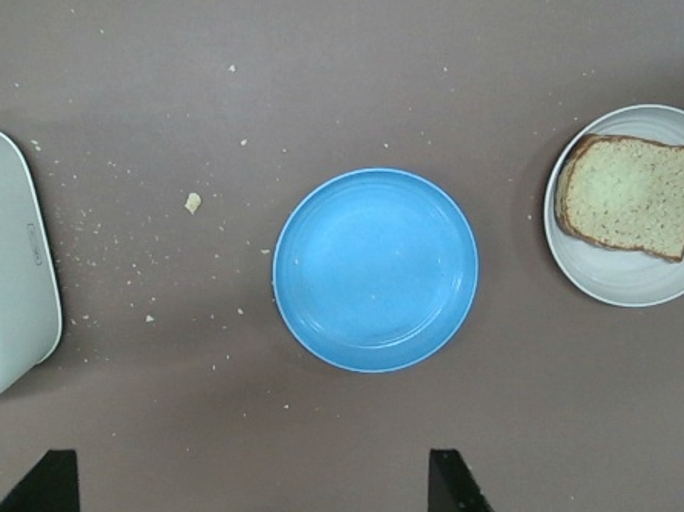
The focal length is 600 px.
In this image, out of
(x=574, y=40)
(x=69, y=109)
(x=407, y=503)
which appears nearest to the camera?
(x=69, y=109)

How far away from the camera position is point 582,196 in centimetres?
59.7

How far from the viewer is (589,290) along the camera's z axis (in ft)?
2.02

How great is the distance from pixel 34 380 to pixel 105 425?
0.08 m

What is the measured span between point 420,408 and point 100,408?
1.073 feet

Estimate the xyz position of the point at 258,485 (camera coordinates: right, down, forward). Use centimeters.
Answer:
(-8.8, 23.8, 61.9)

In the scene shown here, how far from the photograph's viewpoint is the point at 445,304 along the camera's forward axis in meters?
0.61

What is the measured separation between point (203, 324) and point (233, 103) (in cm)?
21.8

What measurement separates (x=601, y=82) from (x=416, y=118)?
19.1 cm

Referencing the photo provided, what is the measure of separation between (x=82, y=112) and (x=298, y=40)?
0.708 ft

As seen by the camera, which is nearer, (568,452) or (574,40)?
(574,40)

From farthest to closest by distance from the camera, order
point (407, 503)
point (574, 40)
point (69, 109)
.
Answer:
point (407, 503), point (574, 40), point (69, 109)

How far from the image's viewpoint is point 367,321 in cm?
60.3

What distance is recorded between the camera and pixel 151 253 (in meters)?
0.57

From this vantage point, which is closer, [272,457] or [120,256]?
[120,256]

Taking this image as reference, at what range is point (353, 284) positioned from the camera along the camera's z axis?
59.5 cm

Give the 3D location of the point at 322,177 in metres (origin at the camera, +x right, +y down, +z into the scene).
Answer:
(-0.019, -0.077, 0.580)

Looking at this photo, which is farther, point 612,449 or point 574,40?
point 612,449

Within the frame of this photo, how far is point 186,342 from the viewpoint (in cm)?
58.5

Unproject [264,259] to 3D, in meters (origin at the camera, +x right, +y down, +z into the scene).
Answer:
(-0.077, 0.004, 0.584)

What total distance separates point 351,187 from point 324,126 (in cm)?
6.5

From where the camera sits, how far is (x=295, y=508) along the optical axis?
0.63 metres

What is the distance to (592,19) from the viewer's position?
59.4 centimetres
